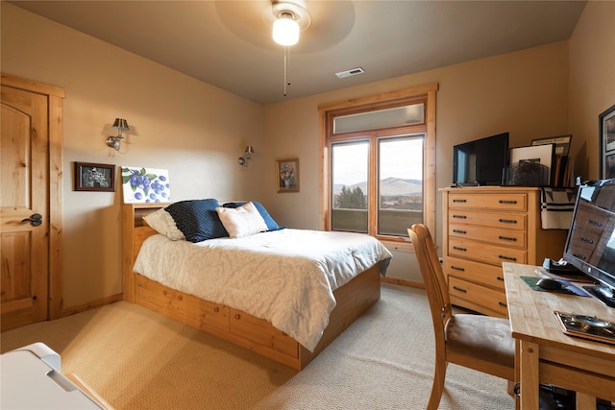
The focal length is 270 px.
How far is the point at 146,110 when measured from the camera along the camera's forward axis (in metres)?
3.21

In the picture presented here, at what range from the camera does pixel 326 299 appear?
181cm

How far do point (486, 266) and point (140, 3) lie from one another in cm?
375

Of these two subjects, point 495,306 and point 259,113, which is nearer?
point 495,306

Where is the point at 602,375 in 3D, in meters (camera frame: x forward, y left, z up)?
(0.74, -0.80, -0.46)

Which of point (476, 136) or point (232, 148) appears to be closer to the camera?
point (476, 136)

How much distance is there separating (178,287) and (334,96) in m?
3.29

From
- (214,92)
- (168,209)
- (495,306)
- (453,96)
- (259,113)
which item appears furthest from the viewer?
(259,113)

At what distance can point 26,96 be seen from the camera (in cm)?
239

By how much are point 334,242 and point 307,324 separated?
917mm

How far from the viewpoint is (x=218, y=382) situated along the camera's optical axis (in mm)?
1733

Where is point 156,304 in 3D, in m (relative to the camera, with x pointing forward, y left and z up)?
(2.74, 1.51, -1.00)

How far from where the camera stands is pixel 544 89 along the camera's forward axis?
113 inches

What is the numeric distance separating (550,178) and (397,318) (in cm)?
178

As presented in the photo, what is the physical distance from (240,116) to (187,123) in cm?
98

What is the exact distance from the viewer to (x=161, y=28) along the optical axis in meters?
2.62

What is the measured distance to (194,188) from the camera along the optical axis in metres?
3.72

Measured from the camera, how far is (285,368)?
1876mm

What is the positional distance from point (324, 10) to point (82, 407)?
2750 millimetres

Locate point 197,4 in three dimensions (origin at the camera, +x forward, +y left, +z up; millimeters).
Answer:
(2270, 911, 1662)

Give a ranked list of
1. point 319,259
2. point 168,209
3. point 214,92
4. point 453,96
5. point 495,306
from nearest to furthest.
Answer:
point 319,259 < point 495,306 < point 168,209 < point 453,96 < point 214,92

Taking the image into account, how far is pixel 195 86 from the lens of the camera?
3.72 metres

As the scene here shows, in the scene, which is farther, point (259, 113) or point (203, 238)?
point (259, 113)
